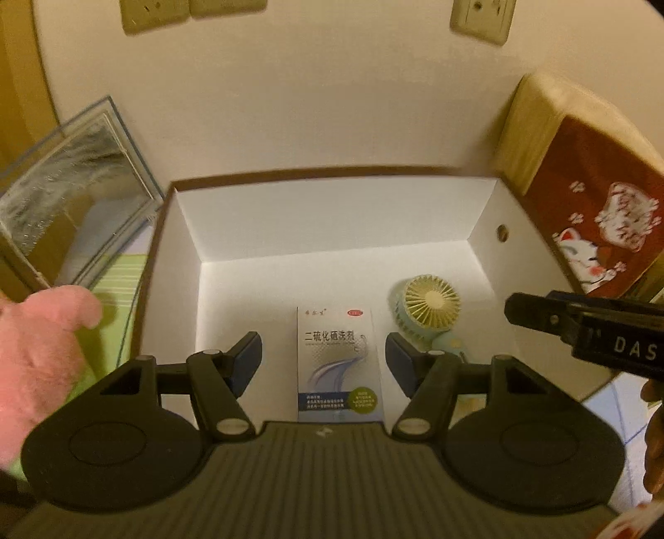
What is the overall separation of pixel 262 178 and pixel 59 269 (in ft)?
0.847

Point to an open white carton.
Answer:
(332,216)

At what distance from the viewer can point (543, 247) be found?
0.248 m

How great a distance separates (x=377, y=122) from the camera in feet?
1.232

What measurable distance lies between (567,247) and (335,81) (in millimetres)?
345

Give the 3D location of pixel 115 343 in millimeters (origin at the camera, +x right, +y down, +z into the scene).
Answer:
(-220, 85, 266)

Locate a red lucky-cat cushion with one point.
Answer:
(593, 216)

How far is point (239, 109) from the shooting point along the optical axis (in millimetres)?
340

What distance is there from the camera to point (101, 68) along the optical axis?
249 millimetres

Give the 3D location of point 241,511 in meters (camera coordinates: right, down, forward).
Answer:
(-0.013, 0.041, 0.037)

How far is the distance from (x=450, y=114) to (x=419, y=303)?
0.273 m

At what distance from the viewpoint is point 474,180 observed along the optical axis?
0.980ft

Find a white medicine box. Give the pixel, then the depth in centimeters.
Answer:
[338,365], 23.5 centimeters

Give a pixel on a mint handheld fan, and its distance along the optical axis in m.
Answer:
(431, 304), 0.281 m

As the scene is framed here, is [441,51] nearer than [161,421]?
No

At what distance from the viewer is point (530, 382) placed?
7.0 centimetres

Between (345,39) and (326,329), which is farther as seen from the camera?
(345,39)

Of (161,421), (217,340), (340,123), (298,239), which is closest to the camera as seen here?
(161,421)

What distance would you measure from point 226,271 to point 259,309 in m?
0.062

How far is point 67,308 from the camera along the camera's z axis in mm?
202

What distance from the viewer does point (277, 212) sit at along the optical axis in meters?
0.296

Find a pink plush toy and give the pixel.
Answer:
(37, 353)
